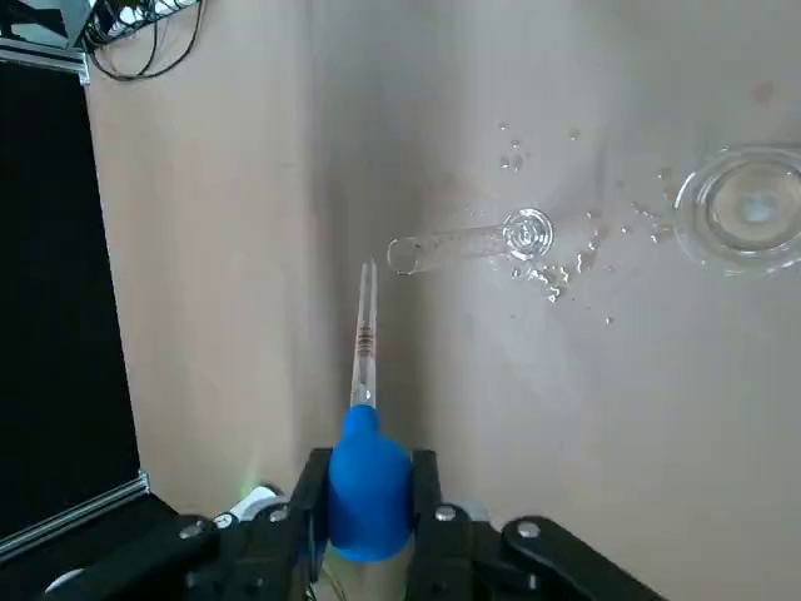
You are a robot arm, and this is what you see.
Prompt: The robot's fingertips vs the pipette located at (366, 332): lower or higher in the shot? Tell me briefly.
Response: In the shot, the robot's fingertips appear lower than the pipette located at (366, 332).

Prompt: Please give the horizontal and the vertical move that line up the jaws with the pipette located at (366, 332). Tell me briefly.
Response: Move the gripper 0.8 cm left and 3.3 cm up.

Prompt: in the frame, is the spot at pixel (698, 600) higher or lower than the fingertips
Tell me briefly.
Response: The spot at pixel (698, 600) is lower in the frame.

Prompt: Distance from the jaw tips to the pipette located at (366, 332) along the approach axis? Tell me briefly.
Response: Estimated 7.3 cm.

